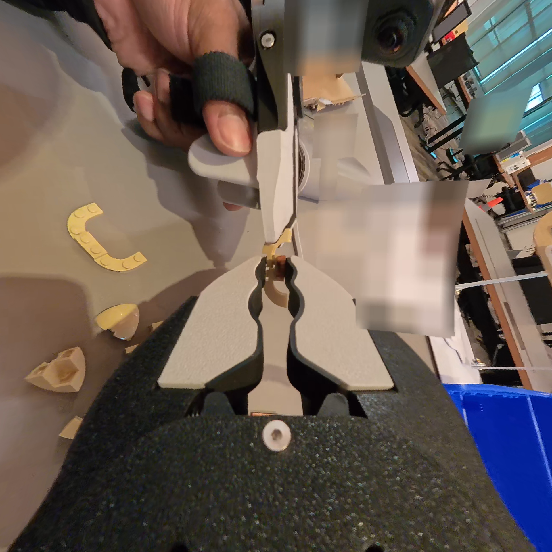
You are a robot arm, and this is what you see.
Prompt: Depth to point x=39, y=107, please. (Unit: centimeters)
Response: 15.0cm.

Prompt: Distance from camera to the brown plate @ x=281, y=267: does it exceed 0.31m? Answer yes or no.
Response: No.

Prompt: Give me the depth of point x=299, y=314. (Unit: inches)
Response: 3.4in.

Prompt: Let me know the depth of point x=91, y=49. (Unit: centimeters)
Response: 18.0cm.

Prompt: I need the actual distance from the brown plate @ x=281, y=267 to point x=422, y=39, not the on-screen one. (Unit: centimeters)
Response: 15.9cm.

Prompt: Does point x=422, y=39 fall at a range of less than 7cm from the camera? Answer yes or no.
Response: No.

